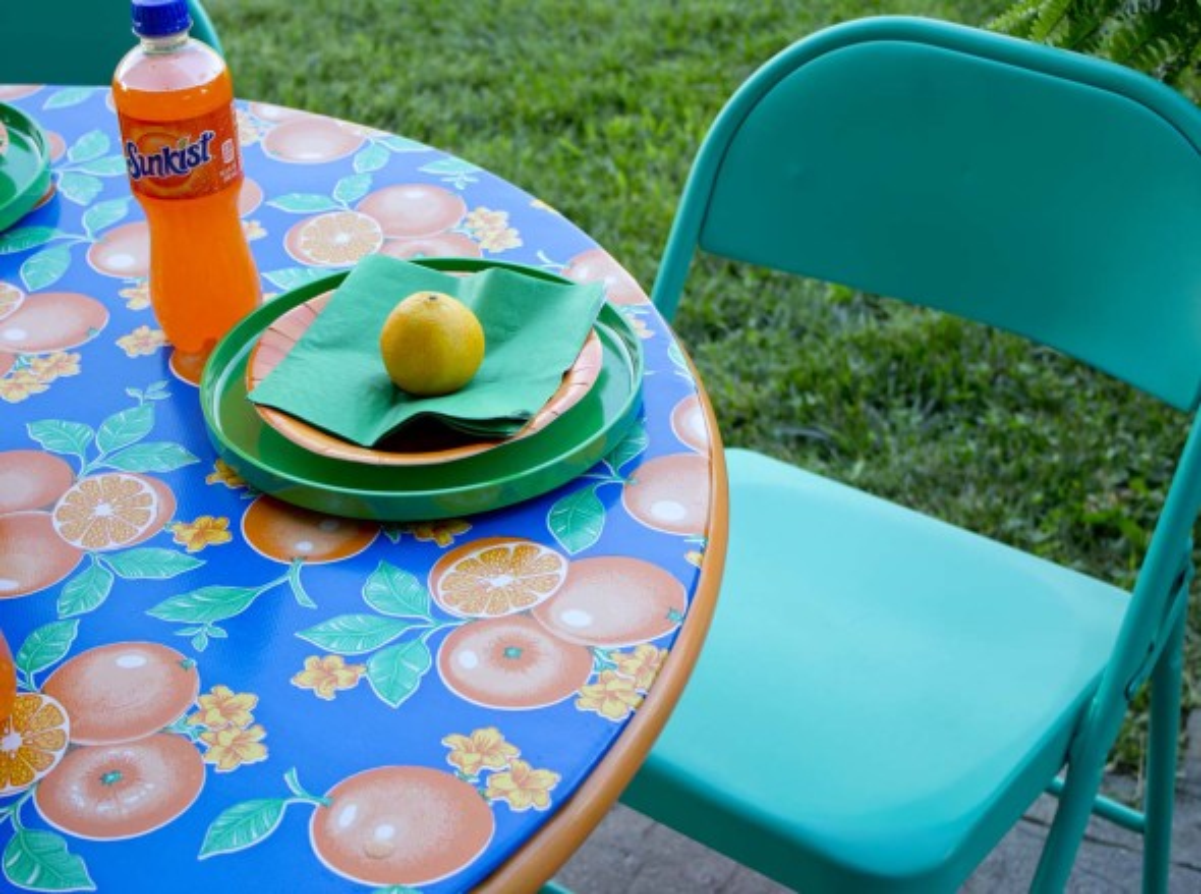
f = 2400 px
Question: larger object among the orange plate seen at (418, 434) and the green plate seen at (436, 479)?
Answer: green plate

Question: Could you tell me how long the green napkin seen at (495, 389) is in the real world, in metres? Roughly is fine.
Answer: 0.2

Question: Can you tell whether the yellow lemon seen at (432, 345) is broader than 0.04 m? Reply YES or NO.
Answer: YES.

